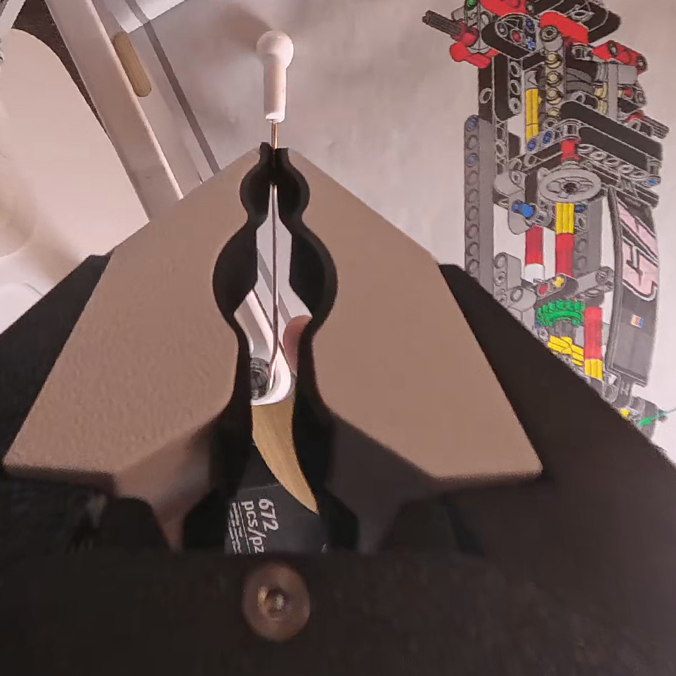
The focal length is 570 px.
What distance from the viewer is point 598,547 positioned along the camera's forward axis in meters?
0.07

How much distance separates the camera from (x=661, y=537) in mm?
68

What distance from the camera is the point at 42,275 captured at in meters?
0.28

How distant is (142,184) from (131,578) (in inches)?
4.24

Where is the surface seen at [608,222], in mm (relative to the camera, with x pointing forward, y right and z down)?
(163, 74, -35)

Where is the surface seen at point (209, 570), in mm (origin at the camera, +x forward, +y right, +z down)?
(57, -12, 20)

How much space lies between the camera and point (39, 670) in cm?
5.1

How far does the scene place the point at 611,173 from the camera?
15.8 cm

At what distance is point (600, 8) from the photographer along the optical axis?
5.62 inches

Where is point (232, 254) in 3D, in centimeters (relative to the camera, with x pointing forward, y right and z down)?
(9.6, -1.9, -1.5)

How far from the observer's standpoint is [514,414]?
7.7 centimetres

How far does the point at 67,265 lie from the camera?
292 millimetres

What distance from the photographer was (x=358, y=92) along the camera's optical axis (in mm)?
144

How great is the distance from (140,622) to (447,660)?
1.01 inches
